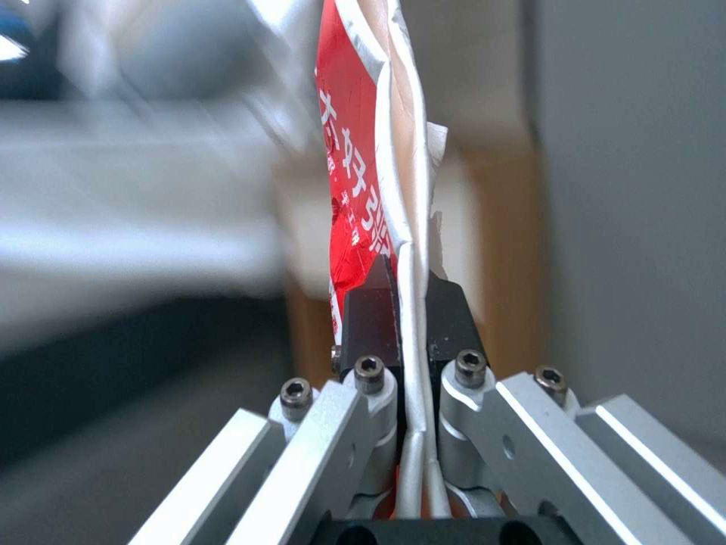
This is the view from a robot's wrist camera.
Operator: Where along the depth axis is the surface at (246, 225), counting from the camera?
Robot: Close to 63.8 cm.
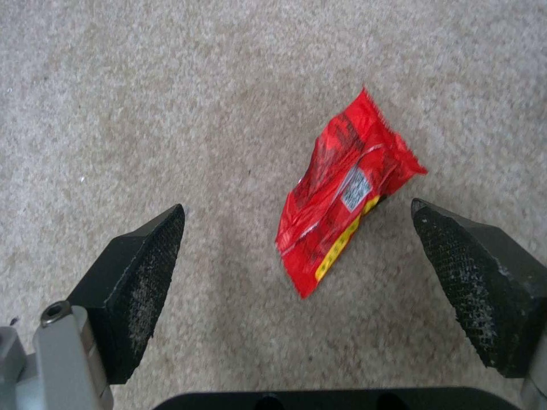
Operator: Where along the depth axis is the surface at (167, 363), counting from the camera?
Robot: Close to 13.7 cm.
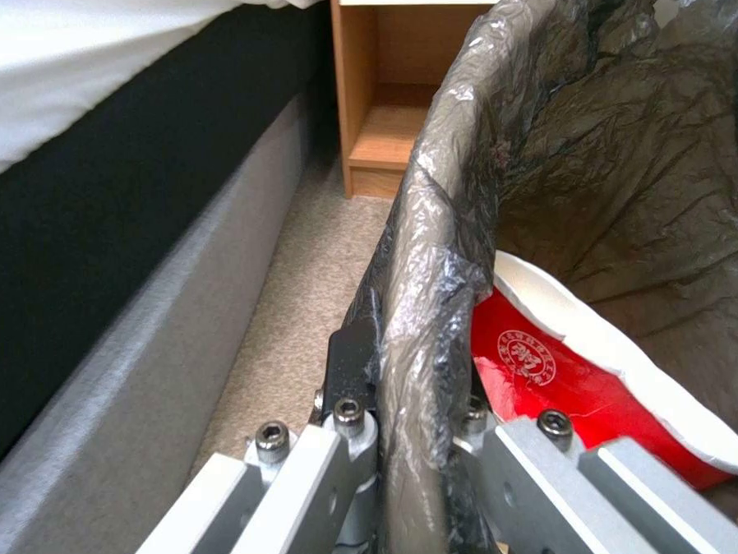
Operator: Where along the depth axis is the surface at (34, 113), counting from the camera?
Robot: Close to 26.8 cm.
